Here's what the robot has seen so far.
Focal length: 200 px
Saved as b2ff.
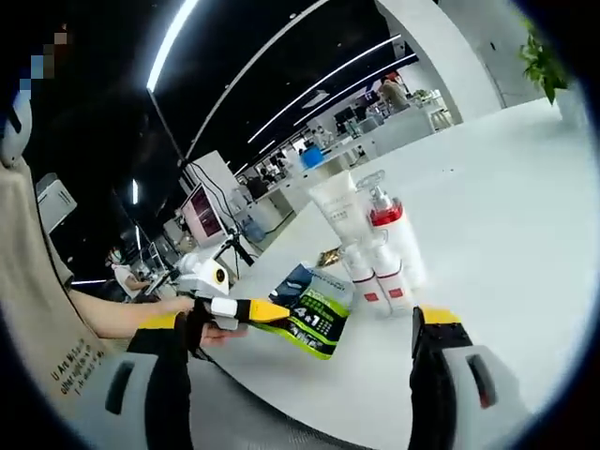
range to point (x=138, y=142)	0.619 metres
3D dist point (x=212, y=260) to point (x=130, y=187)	3.824 metres
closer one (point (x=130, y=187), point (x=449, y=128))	point (x=449, y=128)
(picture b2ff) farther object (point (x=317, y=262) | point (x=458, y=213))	point (x=317, y=262)
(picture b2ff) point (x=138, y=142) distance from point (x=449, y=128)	1.505 metres
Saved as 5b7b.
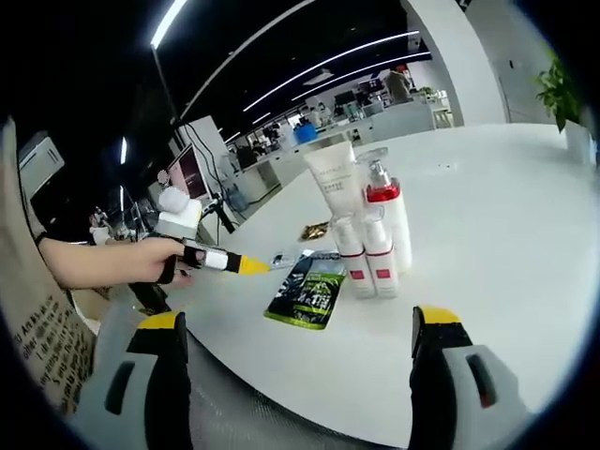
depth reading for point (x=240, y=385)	0.188 metres
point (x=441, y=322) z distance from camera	0.071 metres
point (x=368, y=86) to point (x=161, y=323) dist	5.141 metres
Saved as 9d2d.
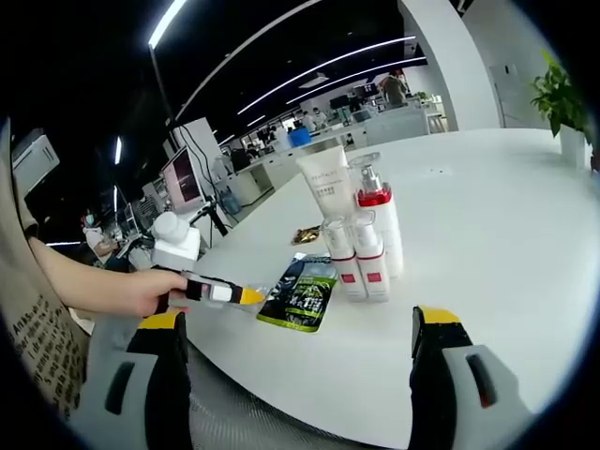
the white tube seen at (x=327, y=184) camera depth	0.225 metres
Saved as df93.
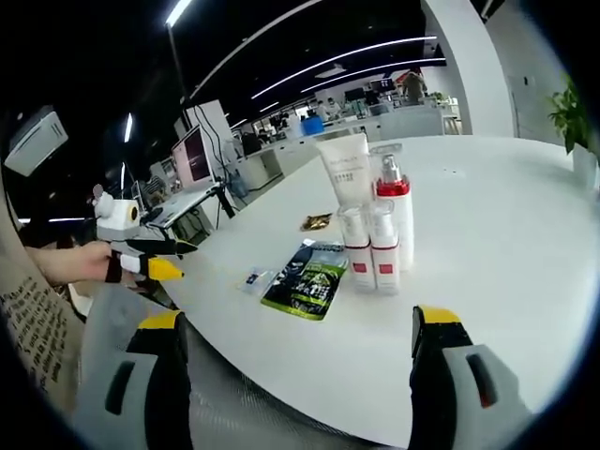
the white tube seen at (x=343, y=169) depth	0.216 metres
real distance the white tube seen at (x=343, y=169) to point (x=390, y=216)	0.078 metres
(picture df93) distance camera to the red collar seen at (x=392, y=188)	0.190 metres
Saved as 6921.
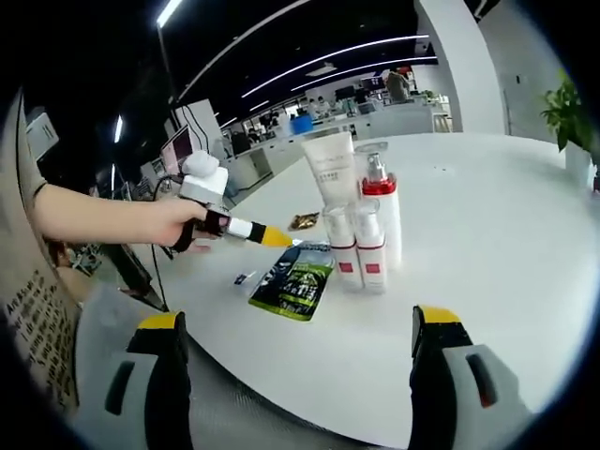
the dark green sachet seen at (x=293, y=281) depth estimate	0.295 metres
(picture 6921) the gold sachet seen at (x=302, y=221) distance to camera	0.452 metres
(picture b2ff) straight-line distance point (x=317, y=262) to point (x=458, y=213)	0.338 metres
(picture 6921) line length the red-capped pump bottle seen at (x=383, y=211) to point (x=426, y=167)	0.424 metres
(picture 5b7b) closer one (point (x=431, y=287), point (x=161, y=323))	point (x=161, y=323)
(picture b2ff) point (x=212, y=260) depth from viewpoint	0.293 metres
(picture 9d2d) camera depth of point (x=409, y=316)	0.187 metres
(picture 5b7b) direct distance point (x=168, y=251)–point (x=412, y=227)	0.393 metres
